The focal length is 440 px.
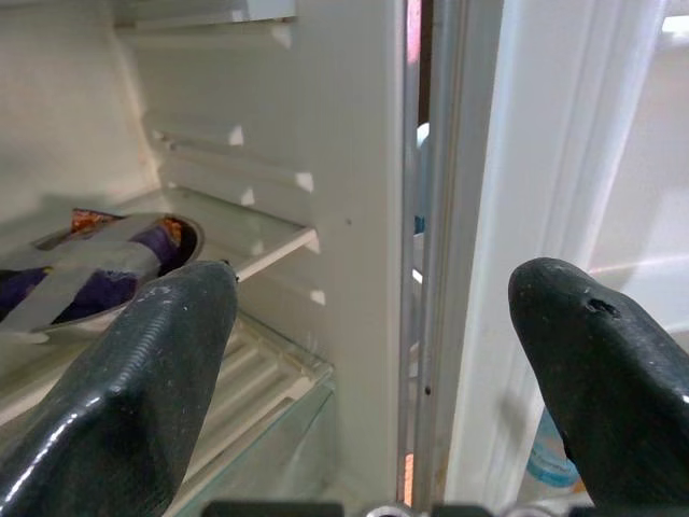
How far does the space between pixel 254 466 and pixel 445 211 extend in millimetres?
320

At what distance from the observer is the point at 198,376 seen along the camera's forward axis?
77 mm

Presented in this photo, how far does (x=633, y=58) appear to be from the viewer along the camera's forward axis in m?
0.189

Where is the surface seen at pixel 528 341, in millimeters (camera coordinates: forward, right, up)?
(95, 39, -19)

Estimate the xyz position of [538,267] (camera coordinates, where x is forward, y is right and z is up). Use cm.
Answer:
(9.2, 4.0, -0.2)

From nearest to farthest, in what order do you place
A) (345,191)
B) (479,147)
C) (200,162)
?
(479,147), (345,191), (200,162)

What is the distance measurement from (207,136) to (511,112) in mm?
303

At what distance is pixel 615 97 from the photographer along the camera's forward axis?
200 mm

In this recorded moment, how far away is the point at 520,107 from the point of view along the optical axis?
251mm

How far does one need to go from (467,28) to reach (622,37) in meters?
0.088

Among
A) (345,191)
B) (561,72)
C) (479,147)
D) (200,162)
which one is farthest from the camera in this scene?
(200,162)

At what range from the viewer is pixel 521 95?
0.248 metres

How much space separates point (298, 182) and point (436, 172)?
13.3cm

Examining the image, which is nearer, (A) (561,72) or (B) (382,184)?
(A) (561,72)

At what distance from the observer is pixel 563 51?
21.5 centimetres

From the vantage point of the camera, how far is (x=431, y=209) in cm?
32.5

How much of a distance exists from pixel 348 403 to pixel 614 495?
47.0 cm

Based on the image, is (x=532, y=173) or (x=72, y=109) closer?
(x=532, y=173)

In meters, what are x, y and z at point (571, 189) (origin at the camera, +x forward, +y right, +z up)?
(0.235, 0.120, 0.036)

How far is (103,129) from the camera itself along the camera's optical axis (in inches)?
18.97

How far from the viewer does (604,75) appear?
0.661ft

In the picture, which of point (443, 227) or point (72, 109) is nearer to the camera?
point (443, 227)

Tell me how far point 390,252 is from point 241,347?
0.232 m
